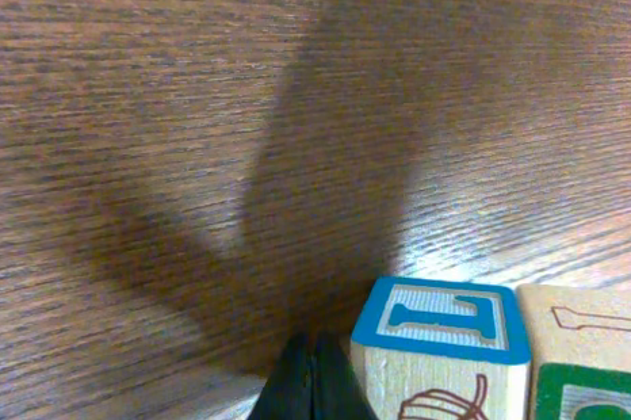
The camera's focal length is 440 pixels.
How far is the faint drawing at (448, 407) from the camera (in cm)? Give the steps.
True size ≈ 1.3 cm
Edges: (401, 407), (481, 407)
Apparent size = 481 - 401 = 80 px
Depth = focal length · true size / apparent size = 440 · 1.3 / 80 = 7.2 cm
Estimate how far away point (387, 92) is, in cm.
9.8
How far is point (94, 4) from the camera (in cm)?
7.0
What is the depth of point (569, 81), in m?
0.12
